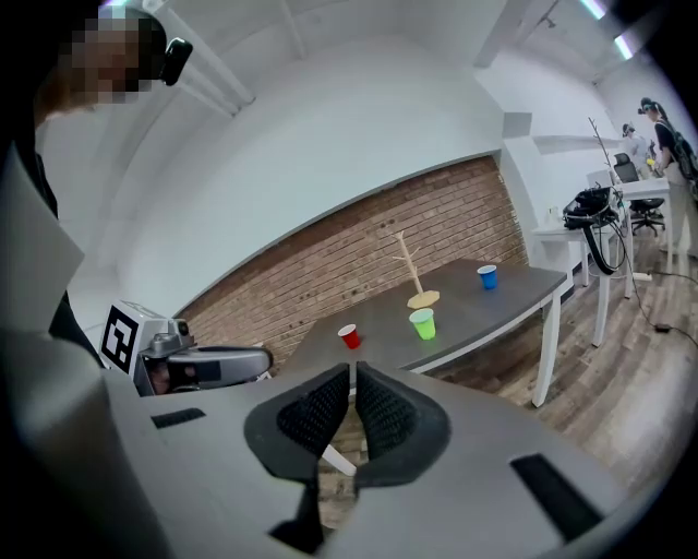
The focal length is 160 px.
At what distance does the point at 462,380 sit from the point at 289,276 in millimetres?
1566

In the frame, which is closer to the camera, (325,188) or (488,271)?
(488,271)

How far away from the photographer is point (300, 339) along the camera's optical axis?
135.7cm

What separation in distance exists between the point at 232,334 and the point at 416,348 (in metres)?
1.755

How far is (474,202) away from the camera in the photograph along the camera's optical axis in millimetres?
1060

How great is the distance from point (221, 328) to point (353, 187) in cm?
182.6

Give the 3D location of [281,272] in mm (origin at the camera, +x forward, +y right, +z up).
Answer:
(1270, -589, 76)

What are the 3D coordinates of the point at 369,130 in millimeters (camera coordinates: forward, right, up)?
(910, 102, 1056)

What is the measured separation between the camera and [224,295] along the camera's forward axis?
53.27 inches

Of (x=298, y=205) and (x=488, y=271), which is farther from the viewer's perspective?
(x=298, y=205)

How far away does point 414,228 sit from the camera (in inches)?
44.80

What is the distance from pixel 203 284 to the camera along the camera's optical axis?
1.212 m

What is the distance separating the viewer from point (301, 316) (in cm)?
131.9

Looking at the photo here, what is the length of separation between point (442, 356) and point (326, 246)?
104.0 centimetres

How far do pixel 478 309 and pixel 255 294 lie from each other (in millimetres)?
1541

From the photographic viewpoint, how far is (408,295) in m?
0.936

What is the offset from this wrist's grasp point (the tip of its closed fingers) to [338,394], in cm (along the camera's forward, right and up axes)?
(-1.4, -0.3, -1.9)

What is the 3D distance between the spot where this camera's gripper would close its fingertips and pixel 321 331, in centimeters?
96.1

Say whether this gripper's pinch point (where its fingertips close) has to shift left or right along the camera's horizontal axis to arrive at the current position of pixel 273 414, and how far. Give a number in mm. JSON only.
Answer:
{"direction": "left", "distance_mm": 24}

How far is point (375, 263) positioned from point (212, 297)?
5.393 ft

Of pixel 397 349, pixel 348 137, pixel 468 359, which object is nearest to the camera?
pixel 397 349

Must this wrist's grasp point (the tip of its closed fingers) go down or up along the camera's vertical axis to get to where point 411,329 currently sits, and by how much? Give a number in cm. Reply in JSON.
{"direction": "down", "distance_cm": 12.5}

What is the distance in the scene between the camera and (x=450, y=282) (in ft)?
2.678

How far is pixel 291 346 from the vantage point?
1.378 m

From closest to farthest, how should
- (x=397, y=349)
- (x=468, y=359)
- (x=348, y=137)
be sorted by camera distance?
1. (x=397, y=349)
2. (x=348, y=137)
3. (x=468, y=359)

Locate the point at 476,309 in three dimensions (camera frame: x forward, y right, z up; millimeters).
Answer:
(494, 422, -96)

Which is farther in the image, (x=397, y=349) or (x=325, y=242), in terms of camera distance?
(x=325, y=242)
